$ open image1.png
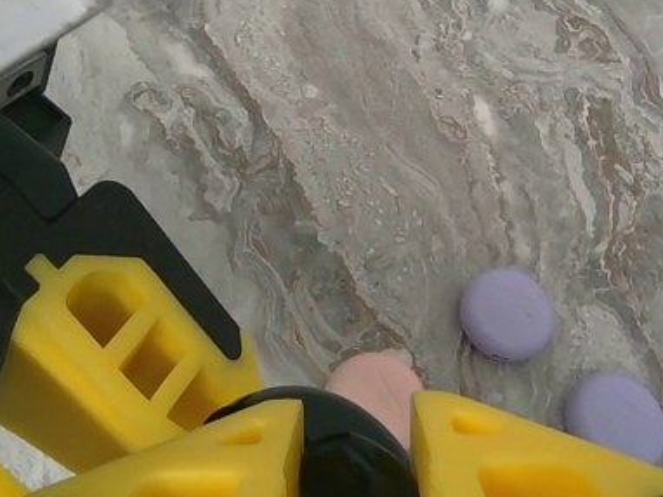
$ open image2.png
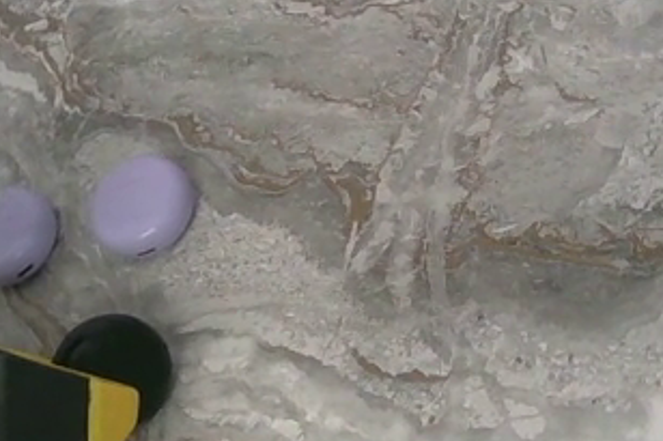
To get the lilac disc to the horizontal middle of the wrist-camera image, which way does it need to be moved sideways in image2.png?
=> Right
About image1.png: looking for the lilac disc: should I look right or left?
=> Right
